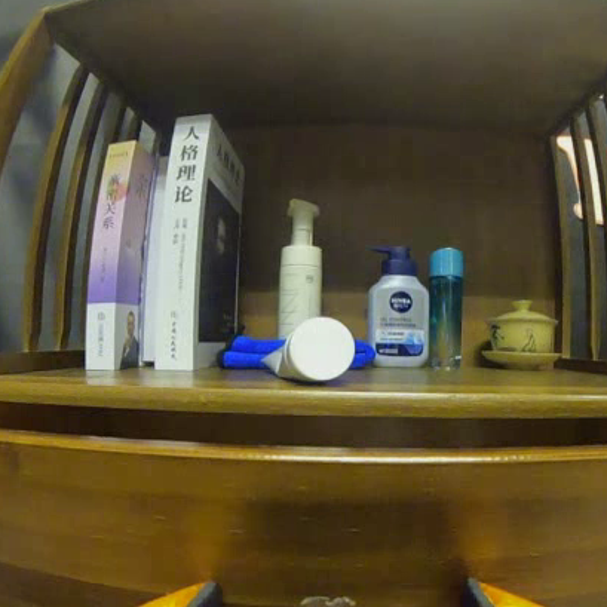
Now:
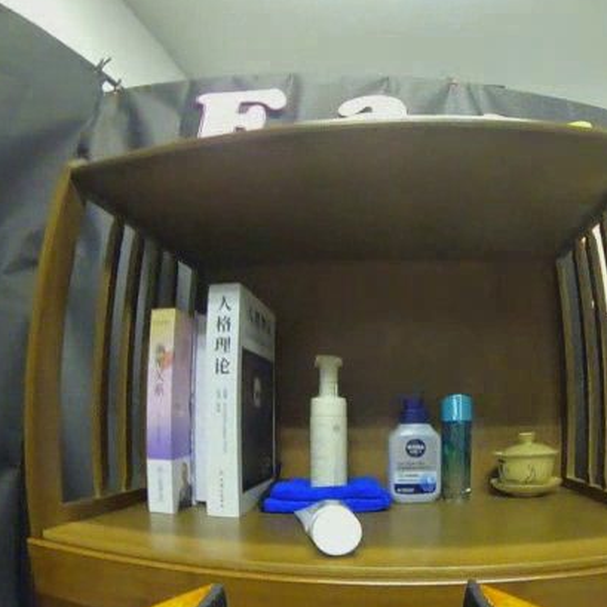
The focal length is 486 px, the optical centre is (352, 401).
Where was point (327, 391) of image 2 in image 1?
[300, 239]
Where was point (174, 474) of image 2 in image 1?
[118, 322]
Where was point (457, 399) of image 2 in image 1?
[448, 253]
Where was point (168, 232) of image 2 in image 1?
[135, 84]
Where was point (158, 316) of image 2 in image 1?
[114, 151]
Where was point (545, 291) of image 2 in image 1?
[537, 167]
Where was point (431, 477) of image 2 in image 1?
[417, 337]
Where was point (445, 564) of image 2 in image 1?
[460, 400]
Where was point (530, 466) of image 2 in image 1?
[528, 333]
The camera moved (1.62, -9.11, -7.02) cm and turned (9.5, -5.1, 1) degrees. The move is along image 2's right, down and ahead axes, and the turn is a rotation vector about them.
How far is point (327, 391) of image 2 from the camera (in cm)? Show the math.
Match in image 1: (300, 239)
Lens distortion: too large to triangulate
Depth ≈ 57.5 cm
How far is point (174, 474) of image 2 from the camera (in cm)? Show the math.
Match in image 1: (118, 322)
Lens distortion: too large to triangulate
Depth ≈ 46.5 cm
